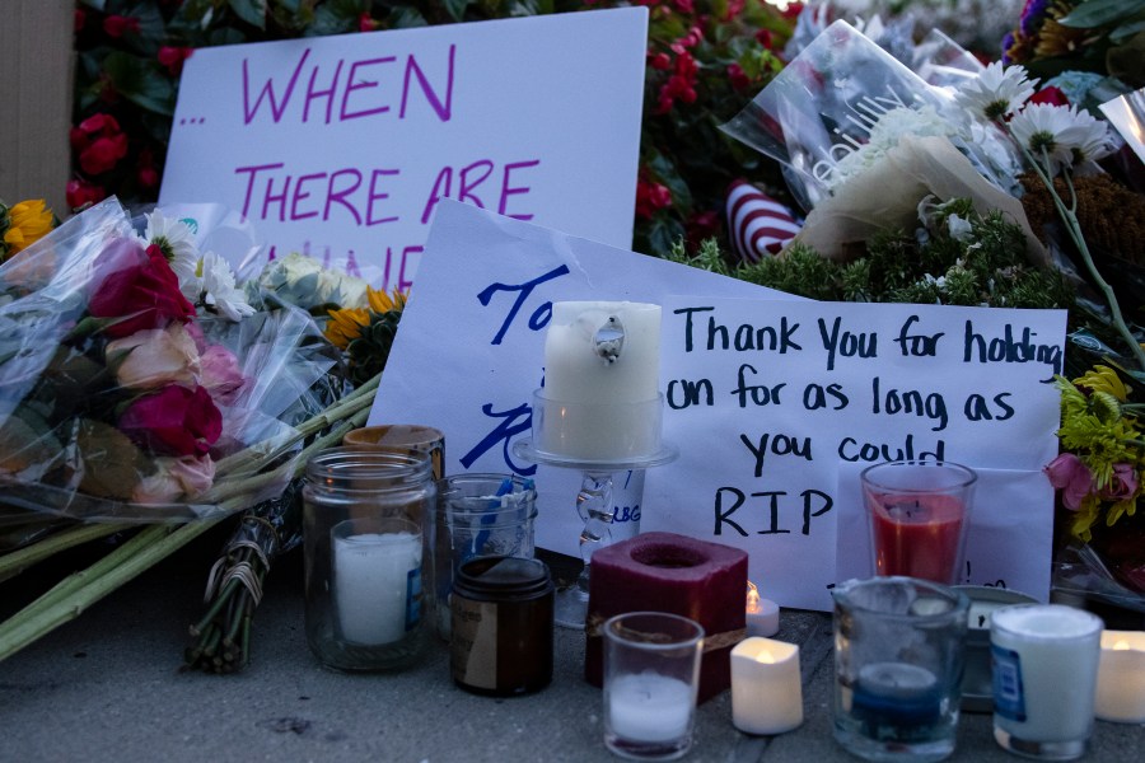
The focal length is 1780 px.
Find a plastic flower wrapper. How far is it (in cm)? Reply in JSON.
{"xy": [873, 144], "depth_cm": 132.8}
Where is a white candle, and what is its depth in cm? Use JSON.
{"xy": [601, 382], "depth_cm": 107.8}
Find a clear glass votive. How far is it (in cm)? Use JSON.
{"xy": [364, 557], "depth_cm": 104.6}
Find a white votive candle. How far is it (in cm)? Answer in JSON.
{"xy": [1045, 672], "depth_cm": 93.0}
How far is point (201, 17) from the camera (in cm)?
177.5
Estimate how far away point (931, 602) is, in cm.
95.6
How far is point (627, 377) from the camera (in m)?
1.085
